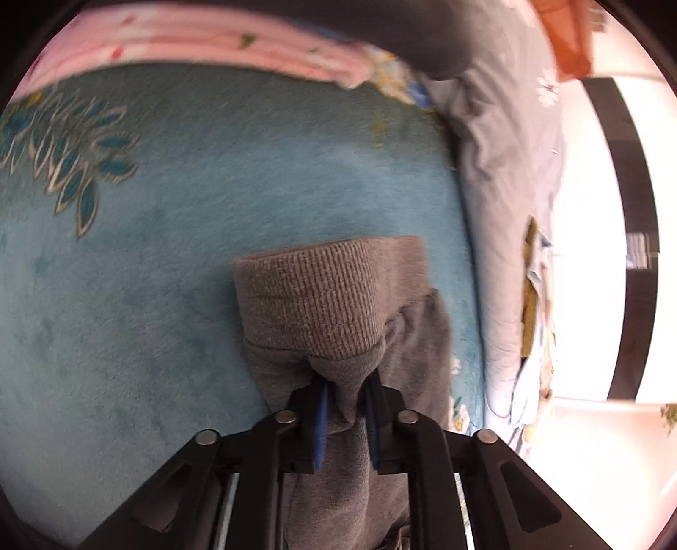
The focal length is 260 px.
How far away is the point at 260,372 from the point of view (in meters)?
0.117

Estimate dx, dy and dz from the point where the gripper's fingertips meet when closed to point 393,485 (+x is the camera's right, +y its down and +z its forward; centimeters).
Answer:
(4.1, 11.0, 3.1)

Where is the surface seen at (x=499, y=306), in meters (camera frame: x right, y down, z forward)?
(0.209, 0.011, 0.301)

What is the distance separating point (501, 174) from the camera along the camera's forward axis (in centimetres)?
23.7

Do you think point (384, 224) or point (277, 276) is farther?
point (384, 224)

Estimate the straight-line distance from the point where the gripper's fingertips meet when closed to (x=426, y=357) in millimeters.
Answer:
76

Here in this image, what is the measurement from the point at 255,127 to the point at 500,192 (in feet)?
0.871

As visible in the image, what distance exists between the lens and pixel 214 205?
0.354 ft

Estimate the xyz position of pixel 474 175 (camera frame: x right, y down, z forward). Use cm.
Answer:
(15.5, -14.4, 25.3)

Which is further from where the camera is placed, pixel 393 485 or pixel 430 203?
pixel 430 203

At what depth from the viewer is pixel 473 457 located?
0.193 feet

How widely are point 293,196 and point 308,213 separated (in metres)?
0.014

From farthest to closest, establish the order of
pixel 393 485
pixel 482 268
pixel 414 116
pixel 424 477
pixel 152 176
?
pixel 482 268
pixel 414 116
pixel 393 485
pixel 152 176
pixel 424 477

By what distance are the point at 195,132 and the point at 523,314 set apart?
49.4 centimetres

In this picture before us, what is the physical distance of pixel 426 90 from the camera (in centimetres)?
24.3

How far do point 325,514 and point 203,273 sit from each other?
0.459 ft

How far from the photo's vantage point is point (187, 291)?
100 mm

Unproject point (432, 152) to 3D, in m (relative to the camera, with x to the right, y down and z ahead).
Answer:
(0.104, -0.167, 0.253)

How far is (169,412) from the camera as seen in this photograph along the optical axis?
0.091 meters

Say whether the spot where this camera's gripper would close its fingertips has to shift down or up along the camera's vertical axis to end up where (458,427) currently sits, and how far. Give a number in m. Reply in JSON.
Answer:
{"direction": "down", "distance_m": 0.140}

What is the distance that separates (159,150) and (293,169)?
3.05 inches

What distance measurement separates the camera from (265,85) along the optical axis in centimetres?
11.9

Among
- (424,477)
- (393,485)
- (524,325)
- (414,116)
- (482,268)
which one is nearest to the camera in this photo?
(424,477)

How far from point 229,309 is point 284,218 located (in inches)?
2.24

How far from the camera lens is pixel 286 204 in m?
0.135

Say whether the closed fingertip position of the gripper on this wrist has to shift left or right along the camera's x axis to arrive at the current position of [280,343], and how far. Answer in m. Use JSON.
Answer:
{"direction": "left", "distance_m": 0.024}

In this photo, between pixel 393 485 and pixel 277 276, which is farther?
pixel 393 485
